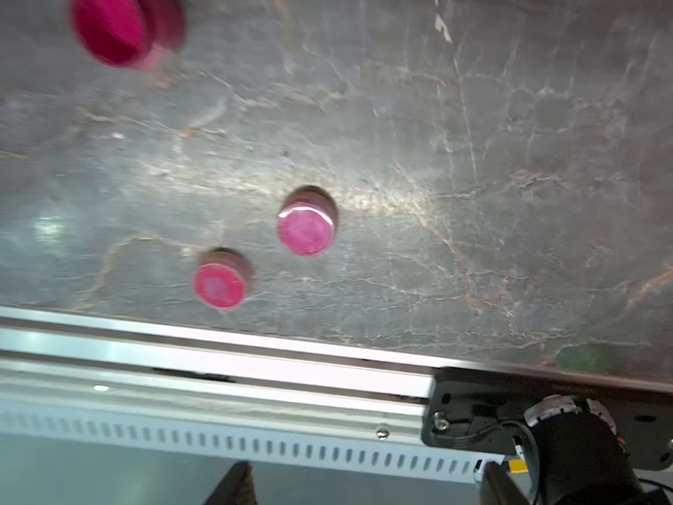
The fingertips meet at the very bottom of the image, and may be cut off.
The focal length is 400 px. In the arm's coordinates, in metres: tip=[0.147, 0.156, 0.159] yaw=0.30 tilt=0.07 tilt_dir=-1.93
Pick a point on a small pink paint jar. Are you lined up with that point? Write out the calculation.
Small pink paint jar: pixel (308, 215)
Going straight down, the gripper lands at: (385, 216)
Offset right in the picture: about -0.041 m
Offset up in the picture: about 0.005 m
Picture right, in the arm's axes = (cos(yaw), sin(yaw)) = (cos(0.30), sin(0.30)) = (0.955, 0.296)
Picture up, in the arm's axes = (-sin(yaw), cos(yaw)) = (-0.296, 0.955)
Move = offset right * picture right + offset up * picture up = -0.041 * (0.955, 0.296) + 0.005 * (-0.296, 0.955) = (-0.041, -0.007) m
New position = tip + move = (0.147, 0.156) + (-0.041, -0.007) = (0.106, 0.149) m
Distance to move = sqrt((-0.041)^2 + (-0.007)^2) = 0.042 m
Lined up (within 0.02 m)? 0.042 >= 0.02, so no
